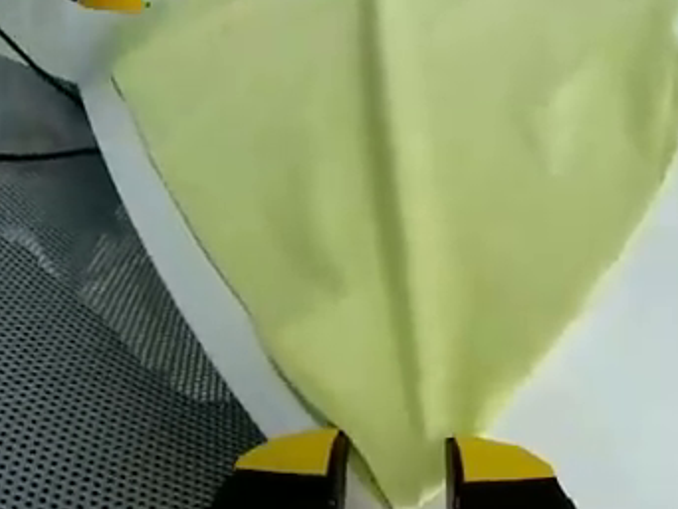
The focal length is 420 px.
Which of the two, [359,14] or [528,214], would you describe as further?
[359,14]

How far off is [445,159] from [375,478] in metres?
0.119

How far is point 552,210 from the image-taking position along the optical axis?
0.139 m

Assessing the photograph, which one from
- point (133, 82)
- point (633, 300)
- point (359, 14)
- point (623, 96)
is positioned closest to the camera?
point (633, 300)

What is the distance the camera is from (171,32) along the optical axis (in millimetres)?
240

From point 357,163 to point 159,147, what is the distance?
0.109 m

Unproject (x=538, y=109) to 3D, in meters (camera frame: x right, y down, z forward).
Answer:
(0.082, -0.061, 0.154)

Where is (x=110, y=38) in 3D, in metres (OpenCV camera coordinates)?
(-0.190, -0.170, 0.269)

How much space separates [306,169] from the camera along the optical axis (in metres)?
0.169

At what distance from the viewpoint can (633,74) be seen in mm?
148

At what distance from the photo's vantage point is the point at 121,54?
0.822ft

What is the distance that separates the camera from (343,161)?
0.166m

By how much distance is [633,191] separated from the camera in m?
0.132

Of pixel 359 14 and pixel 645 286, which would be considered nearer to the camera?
pixel 645 286

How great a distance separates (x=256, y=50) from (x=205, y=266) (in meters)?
0.123

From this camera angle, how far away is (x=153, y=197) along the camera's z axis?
189mm

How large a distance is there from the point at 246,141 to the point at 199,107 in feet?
0.145

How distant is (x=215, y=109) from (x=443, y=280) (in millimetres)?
141

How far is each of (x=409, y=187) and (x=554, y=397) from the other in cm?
9.2

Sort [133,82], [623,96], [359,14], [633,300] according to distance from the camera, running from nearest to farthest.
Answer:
[633,300] → [623,96] → [359,14] → [133,82]

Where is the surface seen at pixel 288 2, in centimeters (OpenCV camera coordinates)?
(-3.4, -15.0, 21.8)

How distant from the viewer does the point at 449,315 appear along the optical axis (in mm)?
135

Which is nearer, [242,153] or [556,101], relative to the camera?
[556,101]
